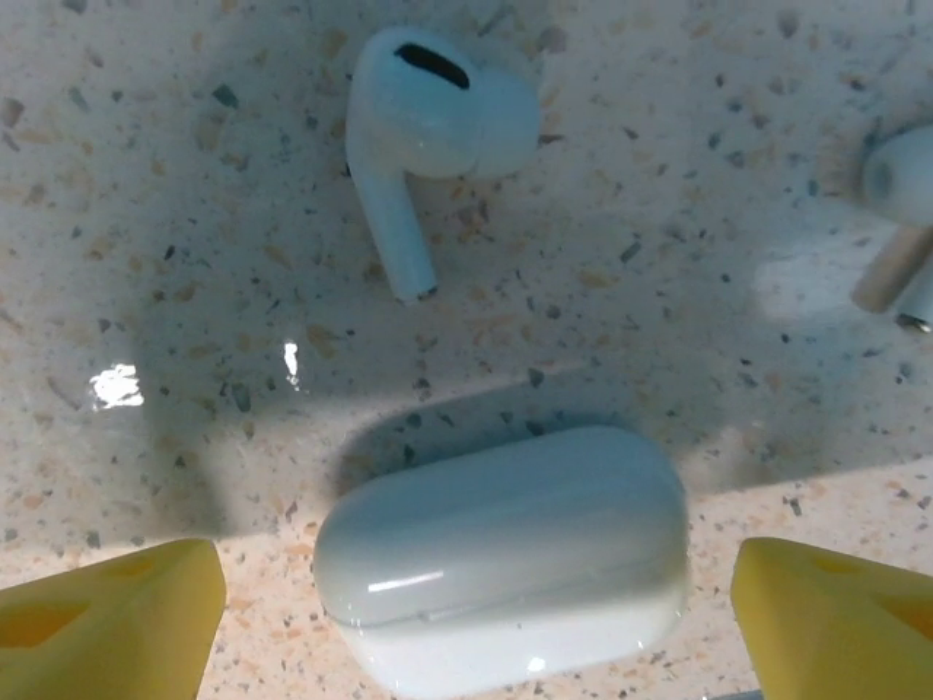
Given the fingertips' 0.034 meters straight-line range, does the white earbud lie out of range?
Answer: Yes.
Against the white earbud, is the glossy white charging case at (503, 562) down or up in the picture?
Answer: Down.
